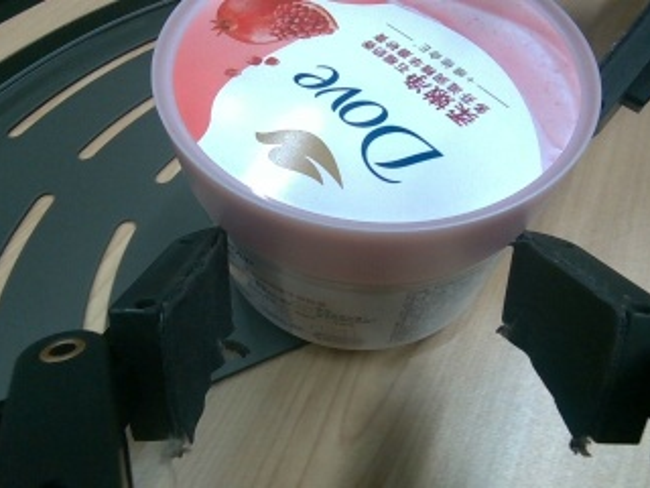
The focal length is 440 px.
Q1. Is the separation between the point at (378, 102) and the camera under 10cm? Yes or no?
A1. Yes.

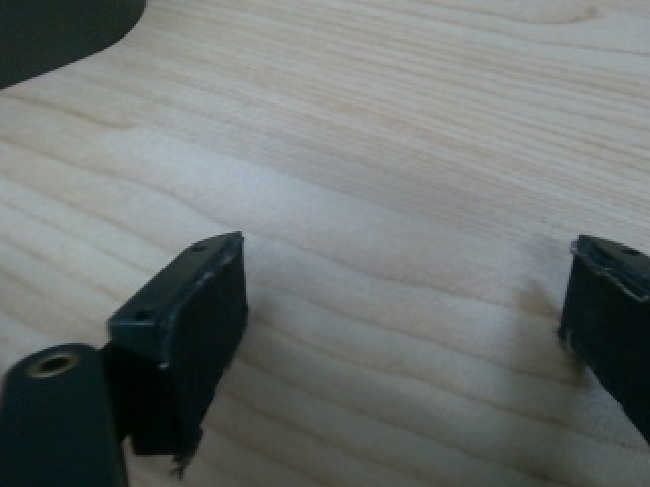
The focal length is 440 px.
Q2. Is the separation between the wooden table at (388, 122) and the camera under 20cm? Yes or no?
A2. Yes.

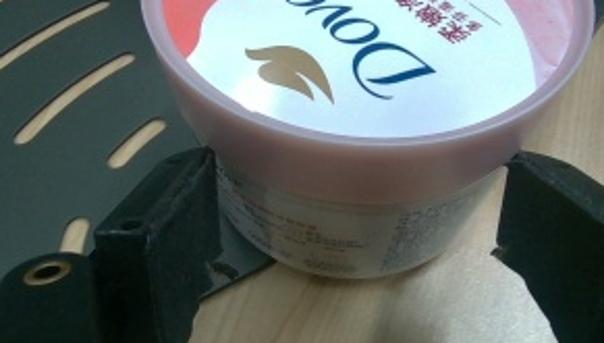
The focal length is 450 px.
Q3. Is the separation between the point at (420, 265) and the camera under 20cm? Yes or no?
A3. Yes.

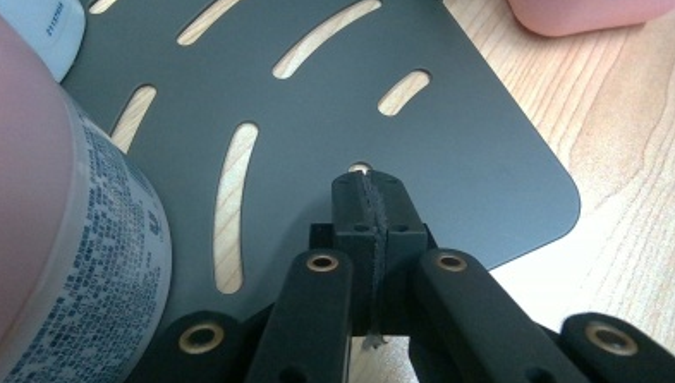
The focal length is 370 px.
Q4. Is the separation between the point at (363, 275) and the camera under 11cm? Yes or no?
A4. Yes.

